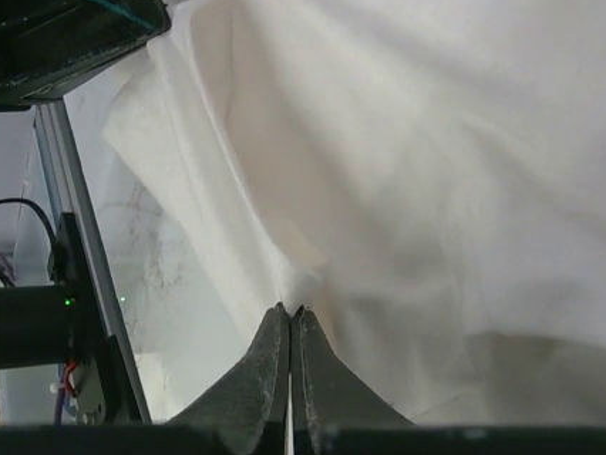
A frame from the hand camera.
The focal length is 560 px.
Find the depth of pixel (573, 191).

~11.9 cm

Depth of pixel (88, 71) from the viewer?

~24.7 cm

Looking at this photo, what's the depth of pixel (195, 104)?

~21.8 cm

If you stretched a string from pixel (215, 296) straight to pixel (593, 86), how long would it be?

~18.8 cm

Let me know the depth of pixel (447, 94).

~14.8 cm

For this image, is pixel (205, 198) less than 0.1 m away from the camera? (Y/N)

N

